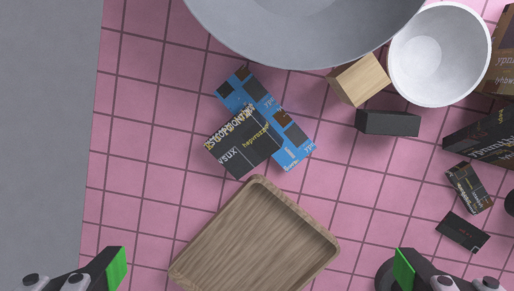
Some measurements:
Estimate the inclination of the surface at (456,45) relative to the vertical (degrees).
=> 41
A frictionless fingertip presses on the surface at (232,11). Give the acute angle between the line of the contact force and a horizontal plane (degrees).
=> 49
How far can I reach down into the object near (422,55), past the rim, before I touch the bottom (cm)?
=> 4
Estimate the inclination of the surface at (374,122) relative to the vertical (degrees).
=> 90
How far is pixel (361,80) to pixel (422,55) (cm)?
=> 11
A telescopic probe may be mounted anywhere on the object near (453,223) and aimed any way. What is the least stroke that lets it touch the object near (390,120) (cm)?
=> 14
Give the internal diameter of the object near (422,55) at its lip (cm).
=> 10
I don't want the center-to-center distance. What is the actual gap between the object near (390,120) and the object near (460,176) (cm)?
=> 8
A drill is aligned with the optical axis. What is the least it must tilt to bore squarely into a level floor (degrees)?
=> 13
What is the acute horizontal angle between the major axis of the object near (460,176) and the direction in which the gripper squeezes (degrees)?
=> 54
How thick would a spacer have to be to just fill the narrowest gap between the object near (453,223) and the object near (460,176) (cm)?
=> 1
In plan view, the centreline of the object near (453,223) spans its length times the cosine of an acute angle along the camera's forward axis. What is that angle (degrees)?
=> 59
